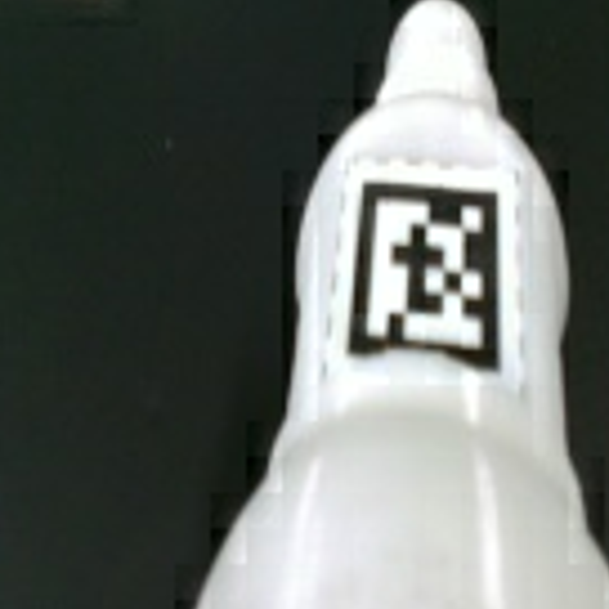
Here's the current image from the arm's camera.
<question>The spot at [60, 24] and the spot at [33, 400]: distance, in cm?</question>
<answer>6.5 cm.</answer>
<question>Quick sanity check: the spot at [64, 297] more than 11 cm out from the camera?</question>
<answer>Yes.</answer>
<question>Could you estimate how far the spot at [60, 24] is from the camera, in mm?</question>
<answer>187 mm.</answer>
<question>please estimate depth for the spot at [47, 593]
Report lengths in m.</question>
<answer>0.133 m.</answer>
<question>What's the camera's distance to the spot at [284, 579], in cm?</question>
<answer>7.0 cm.</answer>
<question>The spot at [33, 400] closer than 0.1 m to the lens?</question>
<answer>No.</answer>
